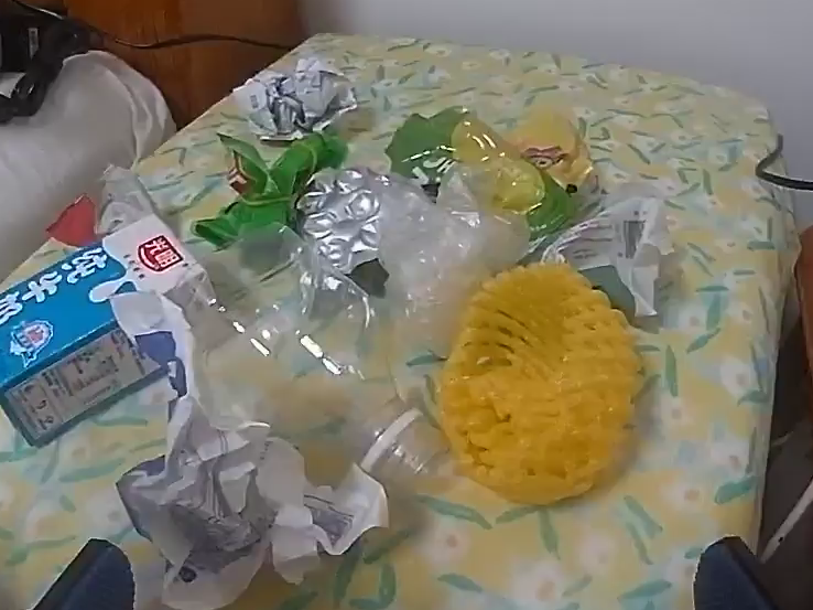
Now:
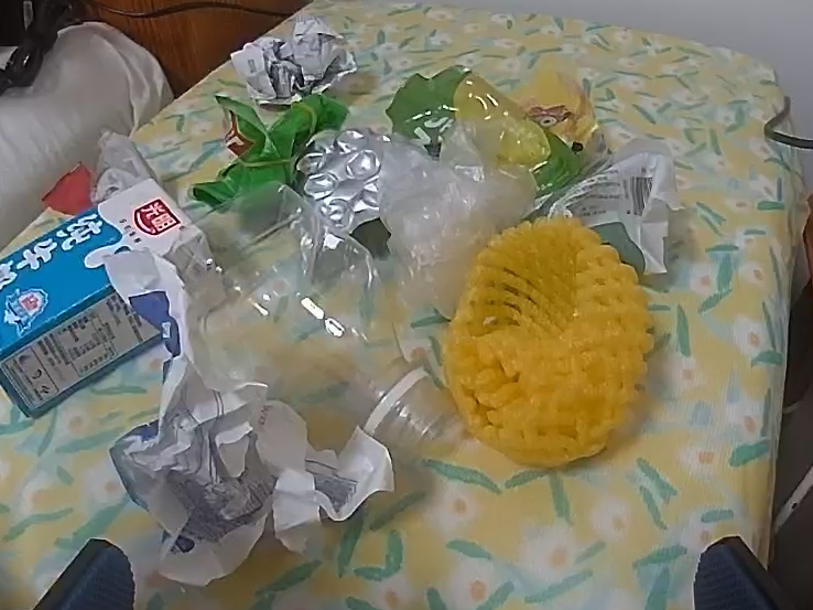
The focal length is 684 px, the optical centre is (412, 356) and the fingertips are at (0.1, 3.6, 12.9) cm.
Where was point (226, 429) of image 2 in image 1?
[229, 466]
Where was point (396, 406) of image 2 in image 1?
[391, 444]
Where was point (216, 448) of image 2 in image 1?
[219, 484]
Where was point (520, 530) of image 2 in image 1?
[510, 564]
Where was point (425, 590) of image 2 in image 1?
out of view
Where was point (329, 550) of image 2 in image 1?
[325, 582]
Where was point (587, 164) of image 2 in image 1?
[581, 206]
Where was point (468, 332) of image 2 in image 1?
[462, 373]
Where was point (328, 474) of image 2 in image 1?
[325, 509]
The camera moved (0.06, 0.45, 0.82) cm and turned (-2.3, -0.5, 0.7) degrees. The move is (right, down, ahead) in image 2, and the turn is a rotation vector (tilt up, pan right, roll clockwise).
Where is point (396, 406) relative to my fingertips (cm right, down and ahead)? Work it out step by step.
Match in image 1: (391, 444)
Lens distortion: too large to triangulate
Depth by eye ~ 22.3 cm
Right of the camera = (x - centre x) * depth / focal length = (396 - 412) * 22.3 / 684 = -0.5 cm
Down from the camera = (y - centre y) * depth / focal length = (406 - 356) * 22.3 / 684 = 1.6 cm
From the fingertips = (right, down, depth) - fingertips = (-0.5, 1.6, 22.3) - (0.1, 3.6, 12.9) = (-0.6, -2.0, 9.4) cm
Is that point where the fingertips would close? no
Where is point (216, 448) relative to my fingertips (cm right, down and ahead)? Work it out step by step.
Match in image 1: (219, 484)
Lens distortion: too large to triangulate
Depth by eye ~ 18.0 cm
Right of the camera ~ -5.4 cm
Down from the camera ~ 2.5 cm
From the fingertips = (right, down, depth) - fingertips = (-5.4, 2.5, 18.0) - (0.1, 3.6, 12.9) = (-5.5, -1.1, 5.1) cm
Is that point where the fingertips would close? no
